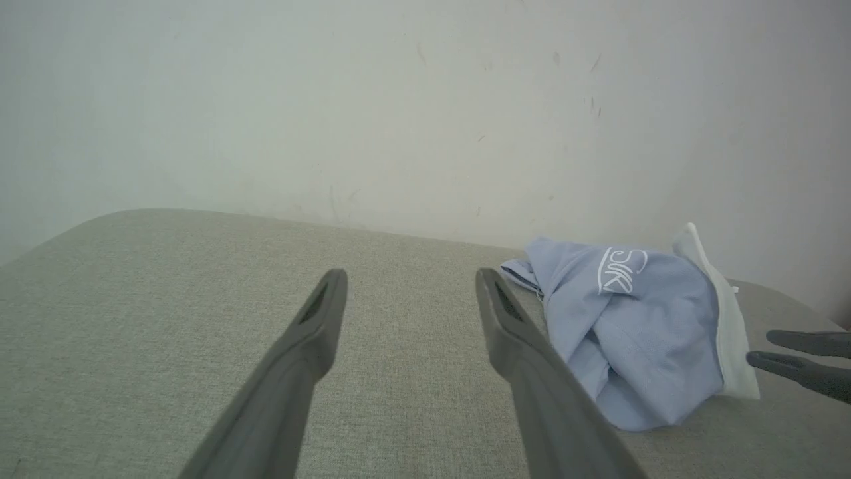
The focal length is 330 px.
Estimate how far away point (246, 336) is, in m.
0.24
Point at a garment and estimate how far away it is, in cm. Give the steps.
Location: (645, 324)
Opposite edges: (606, 246), (665, 425)
Span in pixels = sqrt((665 - 606)^2 + (425 - 246)^2) = 188 px
True span: about 13.4 cm
Depth = focal length * true span / span in pixels = 330 * 13.4 / 188 = 23.5 cm
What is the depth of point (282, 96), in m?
0.49
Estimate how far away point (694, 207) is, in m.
0.59
